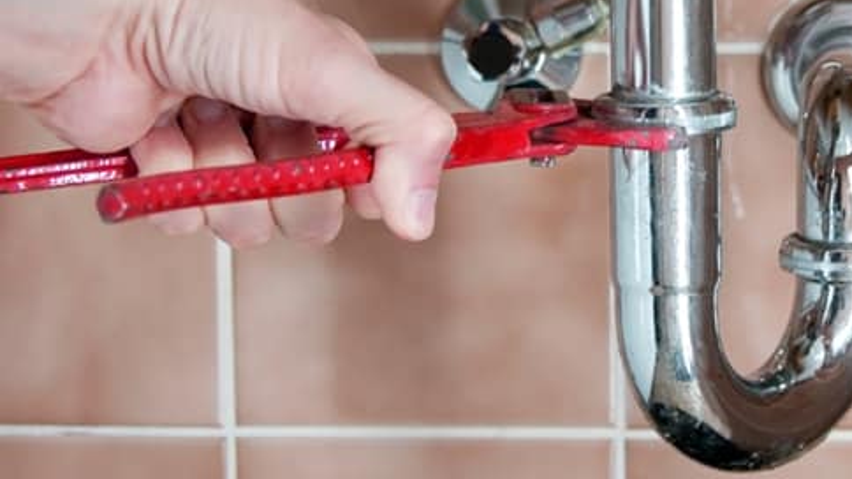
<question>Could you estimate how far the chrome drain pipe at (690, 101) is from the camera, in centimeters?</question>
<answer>80 cm</answer>
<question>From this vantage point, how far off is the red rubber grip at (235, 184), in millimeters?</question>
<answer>661 mm</answer>
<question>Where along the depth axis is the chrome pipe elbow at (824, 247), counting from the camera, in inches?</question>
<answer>33 in</answer>
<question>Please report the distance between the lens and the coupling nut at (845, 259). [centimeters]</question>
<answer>83 cm</answer>
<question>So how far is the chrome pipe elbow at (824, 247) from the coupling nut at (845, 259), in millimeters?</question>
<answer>9 mm</answer>
